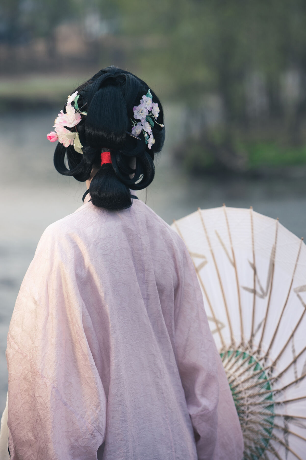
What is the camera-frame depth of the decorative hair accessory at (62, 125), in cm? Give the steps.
Edges: (77, 91), (77, 152)
True size parallel to the image plane: about 13.0 cm
Size in the image = 152 - 91 = 61 px
Focal length: about 1800 px
Depth = focal length * true size / size in the image = 1800 * 13.0 / 61 = 383.6 cm
